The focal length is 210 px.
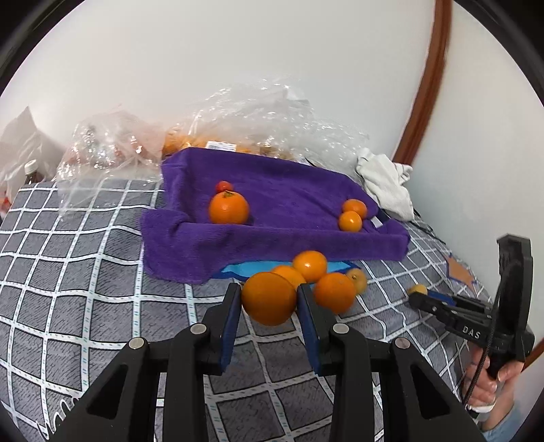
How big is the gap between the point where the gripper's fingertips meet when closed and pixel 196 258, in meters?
0.07

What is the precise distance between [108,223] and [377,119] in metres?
0.72

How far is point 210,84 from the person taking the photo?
0.35 m

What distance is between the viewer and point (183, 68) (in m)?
0.30

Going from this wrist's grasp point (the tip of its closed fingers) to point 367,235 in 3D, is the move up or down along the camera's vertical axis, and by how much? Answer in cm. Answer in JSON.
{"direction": "up", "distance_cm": 3.6}

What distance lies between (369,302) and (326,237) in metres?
0.09

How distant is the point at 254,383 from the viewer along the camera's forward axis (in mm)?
110

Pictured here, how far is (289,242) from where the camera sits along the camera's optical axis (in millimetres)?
196

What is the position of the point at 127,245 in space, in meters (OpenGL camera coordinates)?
(-0.131, -0.009, -0.162)

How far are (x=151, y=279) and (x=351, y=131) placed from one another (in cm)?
50.4

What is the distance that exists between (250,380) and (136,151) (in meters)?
0.32

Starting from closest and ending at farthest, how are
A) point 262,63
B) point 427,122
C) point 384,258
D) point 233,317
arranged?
point 233,317 → point 384,258 → point 262,63 → point 427,122

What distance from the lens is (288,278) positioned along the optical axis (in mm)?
164

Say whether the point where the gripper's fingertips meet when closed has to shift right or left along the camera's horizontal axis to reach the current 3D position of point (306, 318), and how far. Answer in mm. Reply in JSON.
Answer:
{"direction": "right", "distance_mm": 17}

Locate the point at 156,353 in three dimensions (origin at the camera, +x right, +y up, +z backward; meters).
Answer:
(-0.045, -0.047, -0.065)

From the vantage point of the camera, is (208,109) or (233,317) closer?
(233,317)

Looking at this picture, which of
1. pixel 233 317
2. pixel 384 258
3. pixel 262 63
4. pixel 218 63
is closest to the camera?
pixel 233 317

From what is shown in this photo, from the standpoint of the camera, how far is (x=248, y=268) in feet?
0.62

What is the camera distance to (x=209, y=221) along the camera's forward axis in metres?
0.22

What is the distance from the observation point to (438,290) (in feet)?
0.80

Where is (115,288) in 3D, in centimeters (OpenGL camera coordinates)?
(-12.0, -4.1, -12.8)

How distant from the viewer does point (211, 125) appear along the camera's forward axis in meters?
0.36

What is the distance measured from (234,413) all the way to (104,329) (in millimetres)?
103

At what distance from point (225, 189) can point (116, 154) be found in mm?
180

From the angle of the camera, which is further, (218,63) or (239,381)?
(218,63)

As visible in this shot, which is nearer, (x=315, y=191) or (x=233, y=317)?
(x=233, y=317)

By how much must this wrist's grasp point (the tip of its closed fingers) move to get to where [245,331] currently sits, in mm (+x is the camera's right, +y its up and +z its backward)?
(-17, -34, -10)
